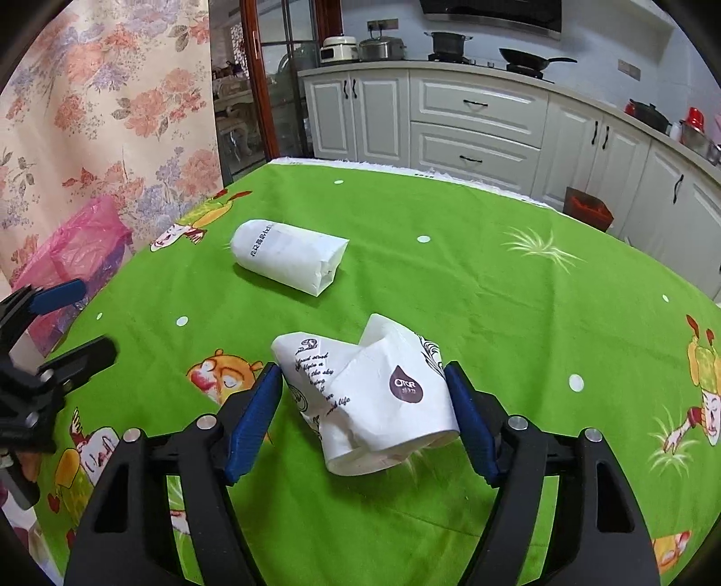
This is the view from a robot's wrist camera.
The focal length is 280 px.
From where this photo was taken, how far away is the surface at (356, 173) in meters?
around 0.325 m
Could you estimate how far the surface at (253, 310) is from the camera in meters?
around 0.181 m
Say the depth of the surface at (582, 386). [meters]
around 0.120 m
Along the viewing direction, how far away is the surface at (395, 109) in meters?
around 1.307 m
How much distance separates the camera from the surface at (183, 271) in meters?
around 0.223 m
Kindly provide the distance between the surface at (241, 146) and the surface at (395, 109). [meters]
around 1.199 m
